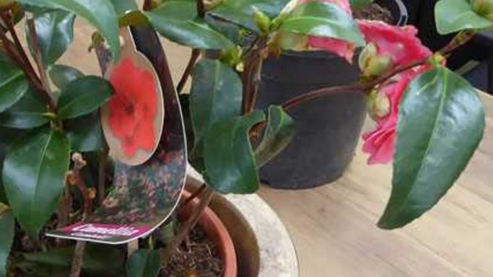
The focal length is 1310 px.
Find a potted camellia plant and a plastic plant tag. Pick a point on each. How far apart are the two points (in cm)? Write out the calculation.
Potted camellia plant: at (88, 134), depth ≈ 78.6 cm
Plastic plant tag: at (146, 177), depth ≈ 78.0 cm
Offset in the image plane ≈ 4.3 cm
Depth offset = 78.6 - 78.0 = 0.6 cm
Straight-line distance = √(offset in the image plane² + depth offset²) = √(4.3² + 0.6²) = 4.3 cm
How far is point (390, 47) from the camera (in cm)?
81.1
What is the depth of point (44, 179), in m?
0.756
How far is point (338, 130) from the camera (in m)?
1.261
